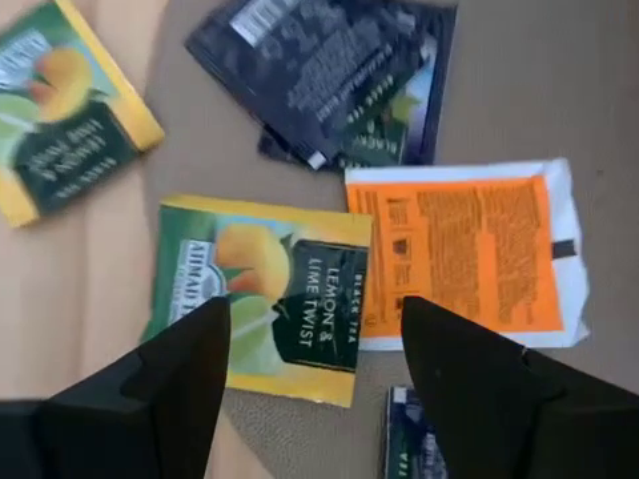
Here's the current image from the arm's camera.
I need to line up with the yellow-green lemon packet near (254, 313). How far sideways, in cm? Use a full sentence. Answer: The off-center distance of the yellow-green lemon packet near (254, 313) from the gripper centerline is 1.9 cm to the left.
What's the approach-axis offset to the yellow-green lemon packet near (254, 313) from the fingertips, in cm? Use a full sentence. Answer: Moving straight along its axis, the tool tip reaches the level of the yellow-green lemon packet near (254, 313) after 3.5 cm.
